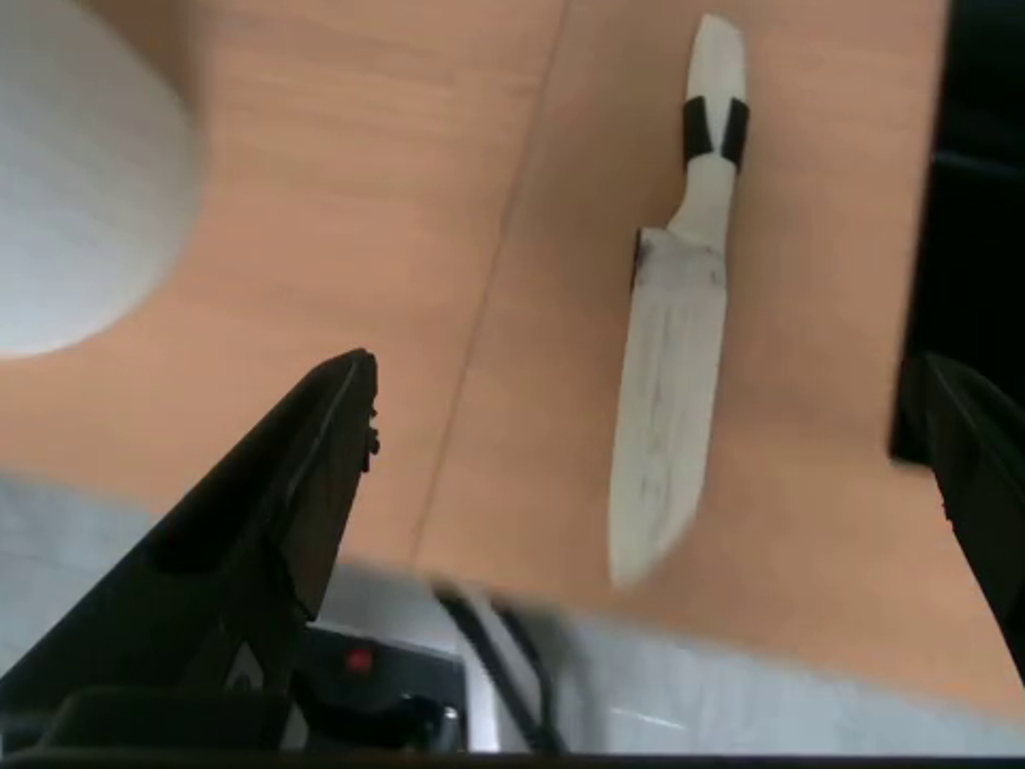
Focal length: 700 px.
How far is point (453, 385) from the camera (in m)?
0.328
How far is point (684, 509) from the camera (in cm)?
31.2
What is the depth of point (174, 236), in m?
0.343
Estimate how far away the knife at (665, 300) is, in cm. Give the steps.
True span ≈ 4.7 cm
Opposite edges: (630, 296), (727, 308)
Span in the image = √((727 - 630)² + (308 - 296)²) = 98 px
Distance = focal length · true span / span in the image = 700 · 4.7 / 98 = 33.6 cm
